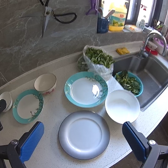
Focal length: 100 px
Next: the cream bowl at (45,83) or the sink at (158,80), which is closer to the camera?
cream bowl
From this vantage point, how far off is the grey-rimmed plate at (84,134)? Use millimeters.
322
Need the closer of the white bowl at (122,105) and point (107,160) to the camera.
point (107,160)
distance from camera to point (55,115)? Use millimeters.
382
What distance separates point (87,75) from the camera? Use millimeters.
500
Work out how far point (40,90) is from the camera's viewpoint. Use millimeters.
422
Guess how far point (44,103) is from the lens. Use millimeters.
416
